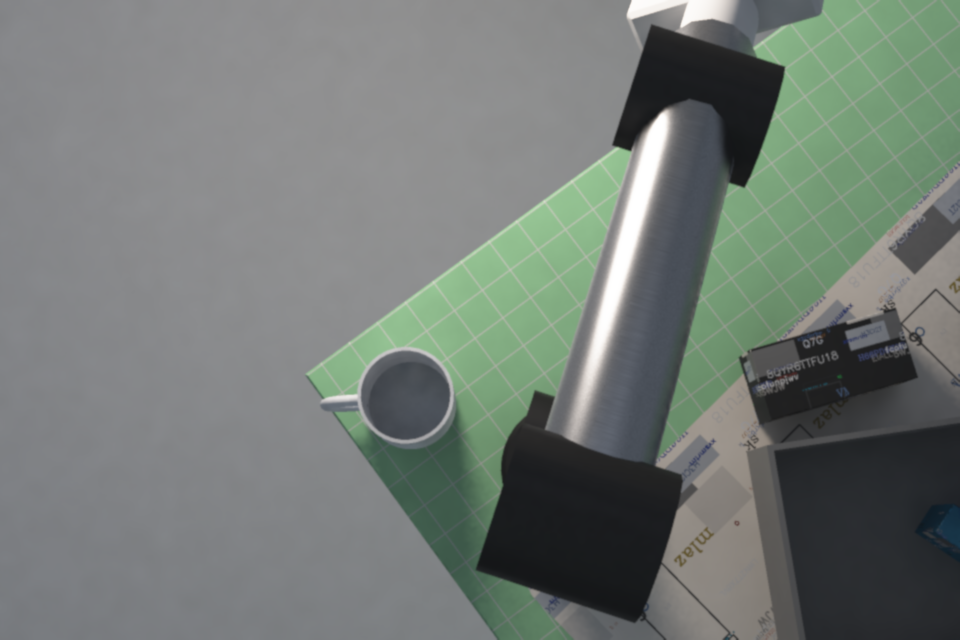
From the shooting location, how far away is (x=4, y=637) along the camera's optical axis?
2532mm

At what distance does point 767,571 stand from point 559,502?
2.140 ft

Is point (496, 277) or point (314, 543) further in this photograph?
point (314, 543)

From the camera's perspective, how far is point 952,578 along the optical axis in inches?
63.27

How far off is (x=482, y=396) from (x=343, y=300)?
3.218ft

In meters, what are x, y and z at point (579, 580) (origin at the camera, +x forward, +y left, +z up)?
(1.010, -0.057, -0.149)

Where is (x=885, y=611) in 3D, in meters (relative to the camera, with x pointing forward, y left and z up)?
(1.604, -0.369, -0.265)

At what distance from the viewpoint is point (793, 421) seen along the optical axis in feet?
5.341

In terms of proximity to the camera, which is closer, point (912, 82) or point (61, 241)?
point (912, 82)

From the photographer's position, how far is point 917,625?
160.2 cm

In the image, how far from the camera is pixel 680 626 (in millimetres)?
1606

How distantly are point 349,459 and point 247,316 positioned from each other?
25.8 centimetres

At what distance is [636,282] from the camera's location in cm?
111.3

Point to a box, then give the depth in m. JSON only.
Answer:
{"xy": [827, 366], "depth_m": 1.560}

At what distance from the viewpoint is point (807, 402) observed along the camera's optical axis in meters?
1.557

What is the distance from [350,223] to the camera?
2601mm

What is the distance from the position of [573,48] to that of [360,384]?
1220 millimetres

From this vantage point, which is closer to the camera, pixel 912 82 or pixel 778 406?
pixel 778 406
